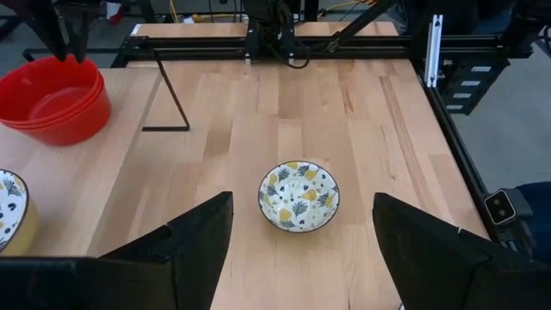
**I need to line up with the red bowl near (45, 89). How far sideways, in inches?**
About 12.9 in left.

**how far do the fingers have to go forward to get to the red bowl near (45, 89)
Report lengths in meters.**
0.286 m along the approach axis.

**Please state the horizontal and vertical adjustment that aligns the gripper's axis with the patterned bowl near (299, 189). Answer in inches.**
Shift 0.9 in right and 6.0 in down.

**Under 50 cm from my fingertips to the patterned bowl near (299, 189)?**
Yes.

